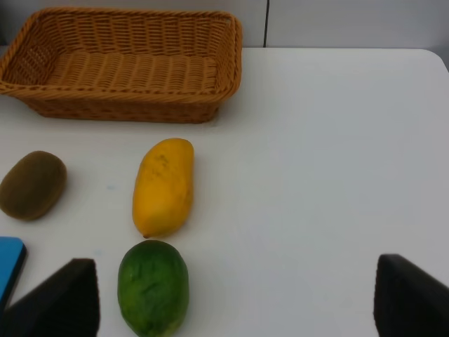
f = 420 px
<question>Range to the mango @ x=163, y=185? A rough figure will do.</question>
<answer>16 inches</answer>
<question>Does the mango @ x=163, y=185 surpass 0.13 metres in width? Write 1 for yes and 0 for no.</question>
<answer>0</answer>
